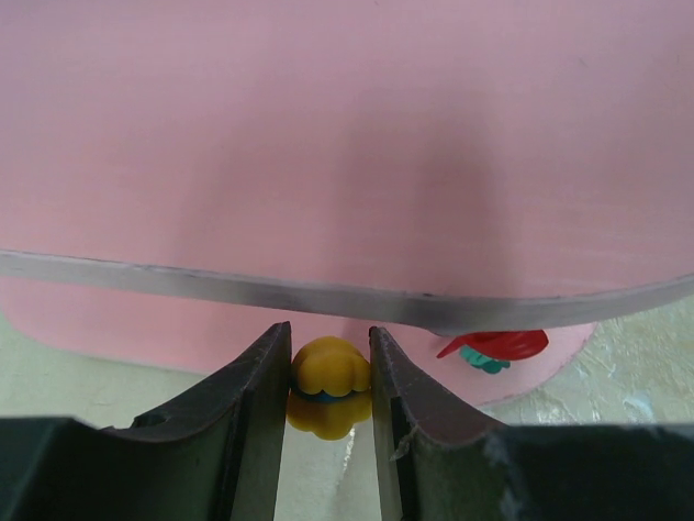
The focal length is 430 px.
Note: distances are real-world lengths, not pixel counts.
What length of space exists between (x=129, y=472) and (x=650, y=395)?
0.863 ft

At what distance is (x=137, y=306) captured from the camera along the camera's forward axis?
25.9 cm

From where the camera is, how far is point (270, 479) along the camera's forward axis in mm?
99

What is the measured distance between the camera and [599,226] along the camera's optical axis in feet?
0.21

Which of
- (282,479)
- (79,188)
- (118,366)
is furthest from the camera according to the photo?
(118,366)

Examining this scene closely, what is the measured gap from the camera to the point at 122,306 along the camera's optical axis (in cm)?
26.1

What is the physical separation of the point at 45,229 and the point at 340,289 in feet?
0.19

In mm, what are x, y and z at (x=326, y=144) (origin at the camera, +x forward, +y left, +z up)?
(77, 4, 21)

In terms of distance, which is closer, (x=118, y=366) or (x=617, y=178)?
(x=617, y=178)

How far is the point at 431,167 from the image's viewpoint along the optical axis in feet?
0.24

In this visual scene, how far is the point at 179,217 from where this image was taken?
7.5 cm

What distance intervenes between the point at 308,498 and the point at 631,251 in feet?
0.72

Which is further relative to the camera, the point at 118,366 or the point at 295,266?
the point at 118,366

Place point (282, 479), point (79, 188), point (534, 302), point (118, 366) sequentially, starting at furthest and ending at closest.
point (118, 366) > point (282, 479) > point (79, 188) > point (534, 302)

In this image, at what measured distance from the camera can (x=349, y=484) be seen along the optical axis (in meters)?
0.23

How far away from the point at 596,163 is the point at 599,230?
1.3 cm

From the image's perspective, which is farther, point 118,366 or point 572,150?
point 118,366

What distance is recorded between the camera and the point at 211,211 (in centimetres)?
7.5

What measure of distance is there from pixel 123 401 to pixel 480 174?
0.27 metres

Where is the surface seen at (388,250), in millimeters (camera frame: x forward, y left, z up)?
(67, -6, 2)

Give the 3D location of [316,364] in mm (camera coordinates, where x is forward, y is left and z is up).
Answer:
(128, 9, -31)

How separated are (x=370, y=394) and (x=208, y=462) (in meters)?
0.08

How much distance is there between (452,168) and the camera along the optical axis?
0.07 m
